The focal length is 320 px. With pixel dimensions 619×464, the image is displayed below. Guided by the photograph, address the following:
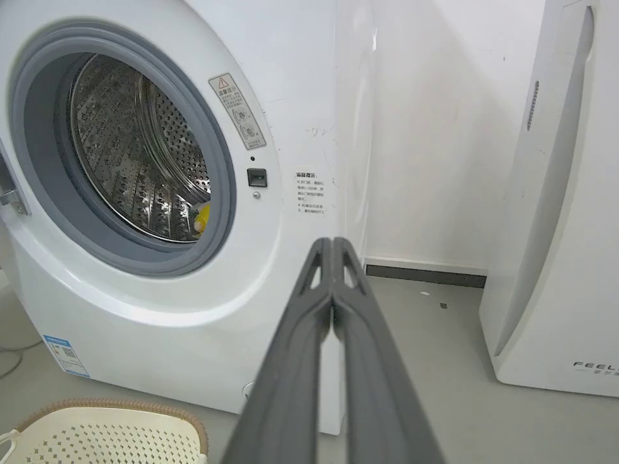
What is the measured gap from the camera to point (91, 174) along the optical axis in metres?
0.58

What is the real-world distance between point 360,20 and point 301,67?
0.591 feet

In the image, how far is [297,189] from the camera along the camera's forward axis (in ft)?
1.13

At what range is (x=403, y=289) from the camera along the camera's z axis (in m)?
0.94

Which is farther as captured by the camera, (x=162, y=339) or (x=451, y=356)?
(x=451, y=356)

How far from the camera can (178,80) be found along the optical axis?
13.47 inches

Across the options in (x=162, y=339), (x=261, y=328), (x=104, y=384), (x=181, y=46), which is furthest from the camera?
(x=104, y=384)

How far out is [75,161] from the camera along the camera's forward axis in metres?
0.54

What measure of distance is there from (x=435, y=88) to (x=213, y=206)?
57.6 centimetres

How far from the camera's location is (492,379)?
649 millimetres

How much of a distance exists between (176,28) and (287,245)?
0.837 feet

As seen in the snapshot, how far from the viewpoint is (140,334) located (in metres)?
0.54

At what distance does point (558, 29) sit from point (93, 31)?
599mm

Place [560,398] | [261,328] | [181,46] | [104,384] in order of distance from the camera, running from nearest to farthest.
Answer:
[181,46] → [261,328] → [560,398] → [104,384]

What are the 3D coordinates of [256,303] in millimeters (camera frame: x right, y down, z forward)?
(-73, 98, 438)

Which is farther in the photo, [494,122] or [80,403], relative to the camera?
[494,122]

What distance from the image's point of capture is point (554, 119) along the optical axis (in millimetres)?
426

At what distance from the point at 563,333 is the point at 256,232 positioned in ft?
1.80

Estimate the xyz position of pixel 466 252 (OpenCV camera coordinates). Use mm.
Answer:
(436, 58, 859)

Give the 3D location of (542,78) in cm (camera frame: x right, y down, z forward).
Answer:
(36.7, -24.3, 46.9)

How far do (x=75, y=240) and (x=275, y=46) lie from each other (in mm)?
442

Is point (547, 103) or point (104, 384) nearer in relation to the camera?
point (547, 103)

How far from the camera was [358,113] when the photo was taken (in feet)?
1.53
